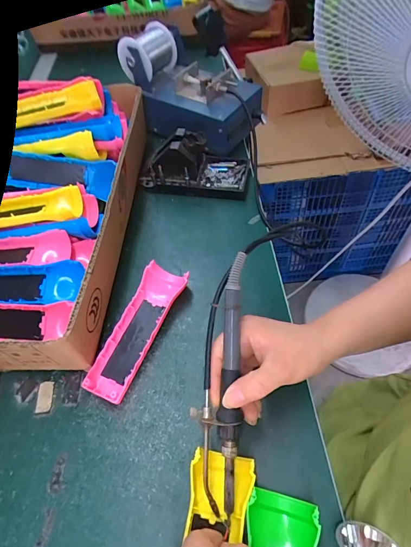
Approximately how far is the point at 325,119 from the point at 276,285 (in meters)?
0.74

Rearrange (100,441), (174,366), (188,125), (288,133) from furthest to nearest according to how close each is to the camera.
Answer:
(288,133) > (188,125) > (174,366) > (100,441)

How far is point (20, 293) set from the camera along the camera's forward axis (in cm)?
36.5

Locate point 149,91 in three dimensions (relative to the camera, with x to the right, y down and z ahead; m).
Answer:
(-0.089, -0.293, 0.527)

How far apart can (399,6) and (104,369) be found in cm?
57.7

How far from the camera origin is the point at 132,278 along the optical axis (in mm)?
410

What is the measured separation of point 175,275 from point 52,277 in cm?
13.8

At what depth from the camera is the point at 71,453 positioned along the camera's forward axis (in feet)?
0.98

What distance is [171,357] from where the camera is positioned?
346mm

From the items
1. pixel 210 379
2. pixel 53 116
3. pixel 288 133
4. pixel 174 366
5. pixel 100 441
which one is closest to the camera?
pixel 210 379

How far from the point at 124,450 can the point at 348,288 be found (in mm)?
1123

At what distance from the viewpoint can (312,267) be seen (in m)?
1.18

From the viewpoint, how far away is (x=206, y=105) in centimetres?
49.3

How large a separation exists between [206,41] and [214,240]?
1.150 ft

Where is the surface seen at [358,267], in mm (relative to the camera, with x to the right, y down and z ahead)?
(563, -23, 1207)

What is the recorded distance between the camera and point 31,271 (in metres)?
0.36

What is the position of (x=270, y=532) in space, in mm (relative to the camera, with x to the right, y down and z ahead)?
(51, 204, 258)

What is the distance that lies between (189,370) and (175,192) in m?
0.27

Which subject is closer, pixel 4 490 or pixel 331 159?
pixel 4 490

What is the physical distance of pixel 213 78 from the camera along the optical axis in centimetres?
50.3

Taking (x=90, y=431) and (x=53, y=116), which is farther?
(x=53, y=116)

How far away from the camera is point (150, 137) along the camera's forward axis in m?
0.57

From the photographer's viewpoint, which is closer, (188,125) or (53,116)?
(53,116)
